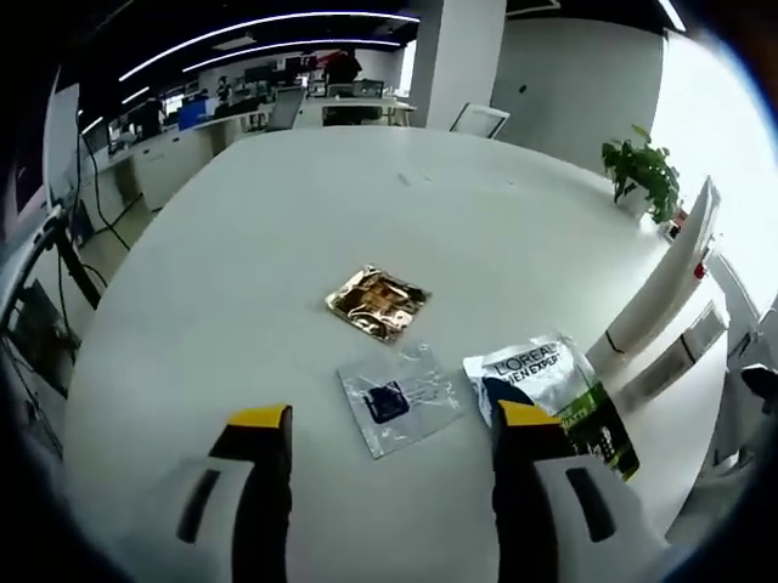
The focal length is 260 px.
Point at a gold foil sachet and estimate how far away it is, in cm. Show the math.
Location: (378, 303)
Edge pixels: (345, 281), (411, 321)
Size in the image = √((411 - 345)² + (321 - 281)²) = 77 px
Actual size ≈ 6.6 cm
Distance = focal length × actual size / size in the image = 260 × 6.6 / 77 = 22.3 cm
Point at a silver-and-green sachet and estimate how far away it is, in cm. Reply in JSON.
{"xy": [548, 389], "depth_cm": 15.4}
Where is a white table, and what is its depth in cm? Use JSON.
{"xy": [292, 231], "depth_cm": 26.9}
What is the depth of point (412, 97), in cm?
233.9
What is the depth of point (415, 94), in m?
2.27
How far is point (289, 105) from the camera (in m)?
1.38
